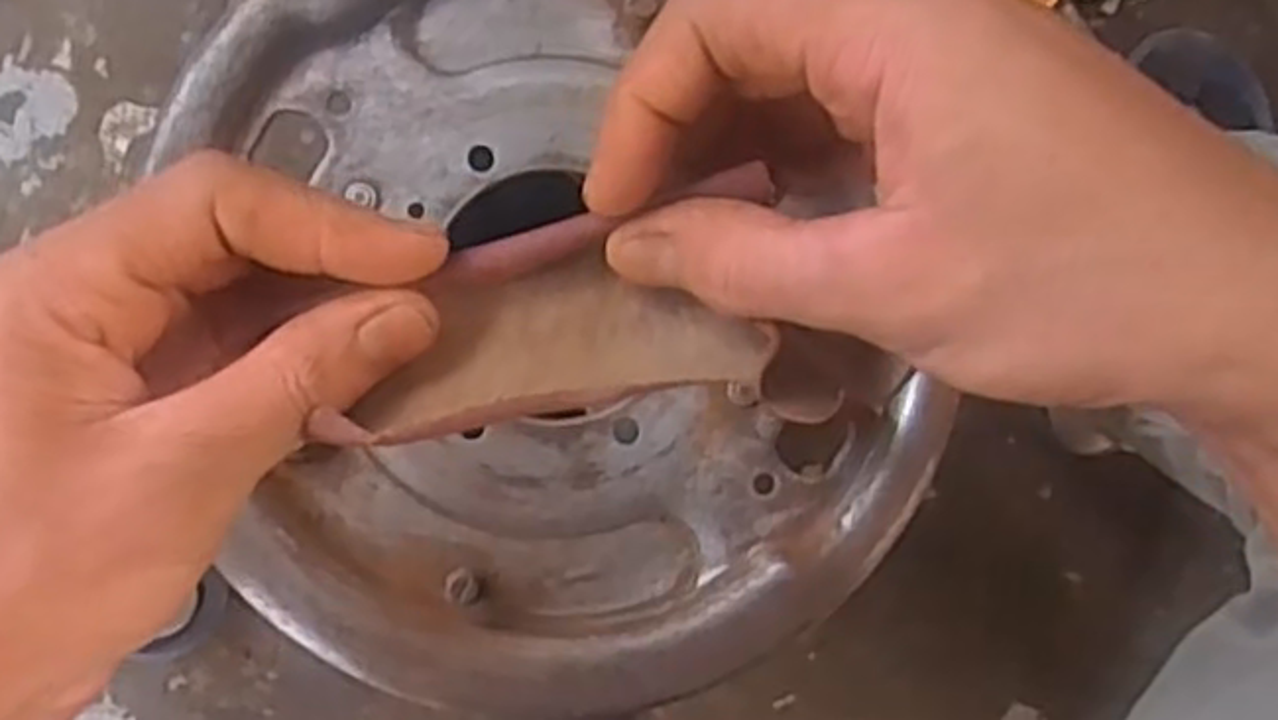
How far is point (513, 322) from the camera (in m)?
0.226
